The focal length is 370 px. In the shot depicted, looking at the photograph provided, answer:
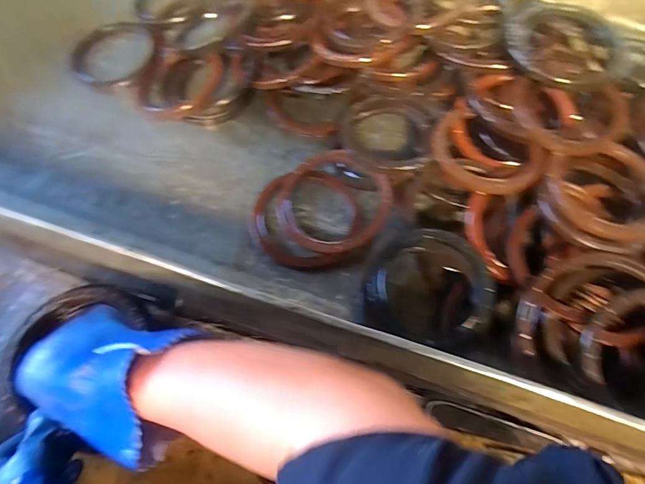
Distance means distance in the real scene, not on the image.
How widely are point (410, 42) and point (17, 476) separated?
28.97 inches

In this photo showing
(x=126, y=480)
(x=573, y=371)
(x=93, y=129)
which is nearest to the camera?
(x=573, y=371)

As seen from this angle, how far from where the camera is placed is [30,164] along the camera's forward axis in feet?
1.83

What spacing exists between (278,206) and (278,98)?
0.20 meters

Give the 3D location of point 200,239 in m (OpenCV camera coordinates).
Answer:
(-0.171, -0.003, 0.524)

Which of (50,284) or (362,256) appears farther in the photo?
(50,284)

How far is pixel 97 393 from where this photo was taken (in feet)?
0.88

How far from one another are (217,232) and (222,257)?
0.04 m

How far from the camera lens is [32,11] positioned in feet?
2.23

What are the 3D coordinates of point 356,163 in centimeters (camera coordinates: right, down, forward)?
(5.2, -12.2, 57.6)

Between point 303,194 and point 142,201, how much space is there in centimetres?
23.3

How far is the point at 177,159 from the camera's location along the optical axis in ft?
1.90

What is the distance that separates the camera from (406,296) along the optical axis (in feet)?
1.72

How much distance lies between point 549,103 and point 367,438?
0.56 metres

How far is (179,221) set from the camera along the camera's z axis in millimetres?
537

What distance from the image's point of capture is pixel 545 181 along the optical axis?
0.48 metres

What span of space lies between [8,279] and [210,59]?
0.50 meters

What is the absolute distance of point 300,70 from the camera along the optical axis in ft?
1.98

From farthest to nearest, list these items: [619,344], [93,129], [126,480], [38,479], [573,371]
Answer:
[93,129] > [126,480] > [619,344] > [573,371] > [38,479]

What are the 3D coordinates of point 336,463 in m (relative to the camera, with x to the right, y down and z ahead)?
(0.006, 0.092, 0.156)

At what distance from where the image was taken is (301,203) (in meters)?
0.55

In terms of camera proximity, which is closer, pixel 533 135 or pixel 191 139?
pixel 533 135
